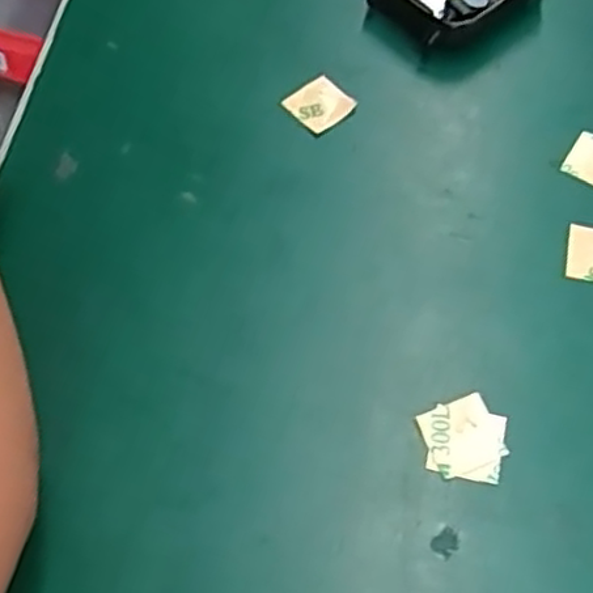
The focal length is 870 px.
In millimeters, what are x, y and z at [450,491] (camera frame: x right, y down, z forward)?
(32, 41, 179)

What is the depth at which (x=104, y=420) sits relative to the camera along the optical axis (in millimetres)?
186

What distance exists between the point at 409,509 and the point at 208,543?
0.135ft

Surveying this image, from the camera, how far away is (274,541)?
17.3 centimetres

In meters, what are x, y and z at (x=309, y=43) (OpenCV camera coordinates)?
(0.004, -0.072, 0.245)

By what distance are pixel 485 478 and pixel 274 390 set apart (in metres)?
0.049

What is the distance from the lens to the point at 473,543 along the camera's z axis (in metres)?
0.173

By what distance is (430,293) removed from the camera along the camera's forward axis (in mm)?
202

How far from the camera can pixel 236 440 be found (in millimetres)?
184

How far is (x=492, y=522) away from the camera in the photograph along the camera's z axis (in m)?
0.175

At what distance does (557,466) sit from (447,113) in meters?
0.099

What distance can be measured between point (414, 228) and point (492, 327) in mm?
32

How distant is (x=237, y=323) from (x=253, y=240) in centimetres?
2.4

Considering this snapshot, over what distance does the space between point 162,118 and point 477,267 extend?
0.091 m

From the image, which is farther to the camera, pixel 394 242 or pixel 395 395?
pixel 394 242

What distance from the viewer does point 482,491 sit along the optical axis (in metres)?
0.179

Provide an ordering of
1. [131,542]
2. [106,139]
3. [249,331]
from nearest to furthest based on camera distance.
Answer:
[131,542] < [249,331] < [106,139]

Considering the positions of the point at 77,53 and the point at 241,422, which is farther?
the point at 77,53

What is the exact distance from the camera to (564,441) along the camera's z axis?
0.182 meters

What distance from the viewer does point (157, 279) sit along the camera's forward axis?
0.674 feet

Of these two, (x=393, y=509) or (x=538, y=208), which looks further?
(x=538, y=208)

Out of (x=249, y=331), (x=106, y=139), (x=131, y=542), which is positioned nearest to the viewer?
(x=131, y=542)

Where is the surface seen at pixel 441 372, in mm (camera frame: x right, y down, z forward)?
(32, 17, 191)
